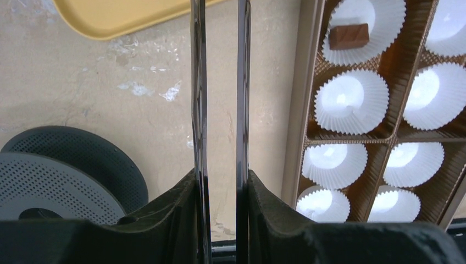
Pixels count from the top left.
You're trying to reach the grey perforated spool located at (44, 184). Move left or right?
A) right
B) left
B) left
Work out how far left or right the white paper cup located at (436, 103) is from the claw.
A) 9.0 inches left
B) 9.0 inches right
B) 9.0 inches right
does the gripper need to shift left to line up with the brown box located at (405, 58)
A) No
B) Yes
A) No
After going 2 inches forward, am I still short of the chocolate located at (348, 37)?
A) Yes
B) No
A) Yes
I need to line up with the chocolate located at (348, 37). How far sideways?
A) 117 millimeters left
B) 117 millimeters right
B) 117 millimeters right
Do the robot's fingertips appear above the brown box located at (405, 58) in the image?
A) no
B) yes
A) no
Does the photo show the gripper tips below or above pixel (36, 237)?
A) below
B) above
B) above
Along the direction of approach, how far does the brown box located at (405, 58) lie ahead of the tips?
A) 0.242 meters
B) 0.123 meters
B) 0.123 meters
